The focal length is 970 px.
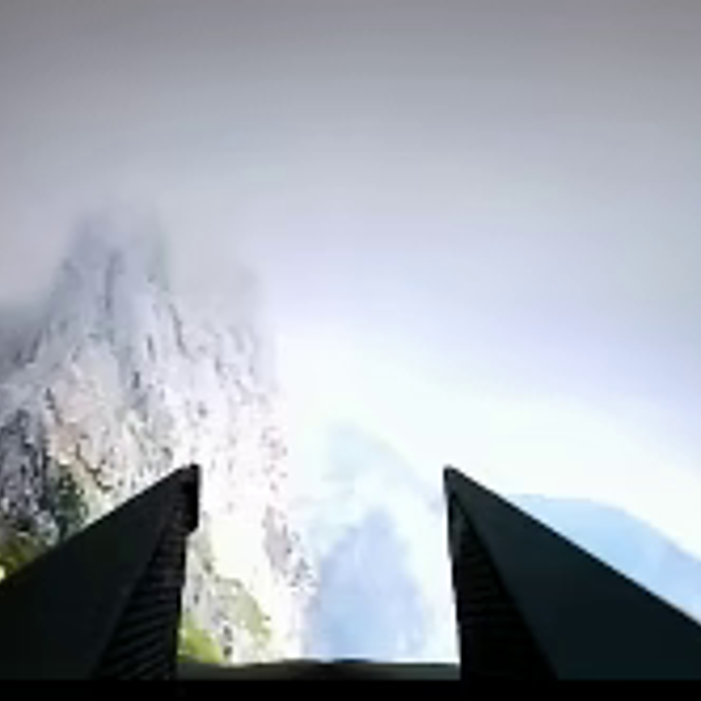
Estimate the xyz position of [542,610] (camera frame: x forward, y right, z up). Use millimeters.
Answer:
(113, 22, -30)

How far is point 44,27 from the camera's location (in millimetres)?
519

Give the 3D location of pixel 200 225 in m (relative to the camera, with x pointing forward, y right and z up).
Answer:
(0.464, -0.072, 0.060)

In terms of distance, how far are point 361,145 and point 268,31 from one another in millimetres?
87

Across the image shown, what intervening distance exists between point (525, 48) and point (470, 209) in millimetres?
92

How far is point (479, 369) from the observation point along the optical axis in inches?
16.68

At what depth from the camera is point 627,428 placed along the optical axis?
410 mm

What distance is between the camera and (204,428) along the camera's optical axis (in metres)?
0.422

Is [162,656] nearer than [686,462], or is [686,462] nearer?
[162,656]

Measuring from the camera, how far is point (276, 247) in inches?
17.91

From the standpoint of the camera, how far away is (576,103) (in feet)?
1.539

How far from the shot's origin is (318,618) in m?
0.386

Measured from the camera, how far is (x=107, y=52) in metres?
0.508

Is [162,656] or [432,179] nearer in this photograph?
[162,656]

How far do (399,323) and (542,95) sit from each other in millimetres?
135

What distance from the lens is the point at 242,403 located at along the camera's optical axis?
16.74 inches

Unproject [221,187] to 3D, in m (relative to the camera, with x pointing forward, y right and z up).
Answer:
(0.471, -0.063, 0.079)

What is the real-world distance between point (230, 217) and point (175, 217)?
0.090ft

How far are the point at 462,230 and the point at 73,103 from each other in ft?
0.698

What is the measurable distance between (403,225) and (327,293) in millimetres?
48

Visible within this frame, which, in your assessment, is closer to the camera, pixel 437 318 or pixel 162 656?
pixel 162 656
